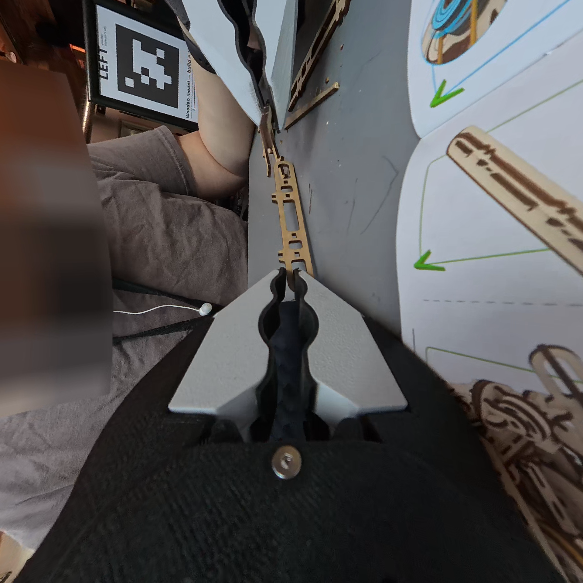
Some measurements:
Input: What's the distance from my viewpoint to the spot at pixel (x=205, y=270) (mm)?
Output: 326
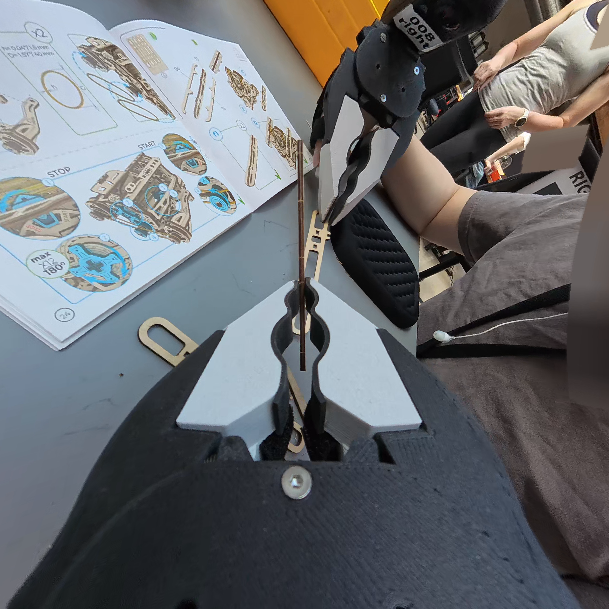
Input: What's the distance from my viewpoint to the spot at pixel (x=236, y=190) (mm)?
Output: 205
